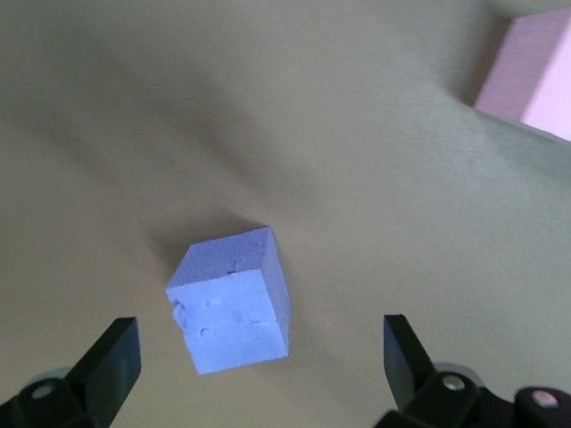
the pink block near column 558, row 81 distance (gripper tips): 18.2 cm
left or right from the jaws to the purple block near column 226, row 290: left
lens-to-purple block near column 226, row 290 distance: 23.9 cm
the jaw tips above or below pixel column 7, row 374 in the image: above
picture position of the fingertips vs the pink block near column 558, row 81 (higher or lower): lower
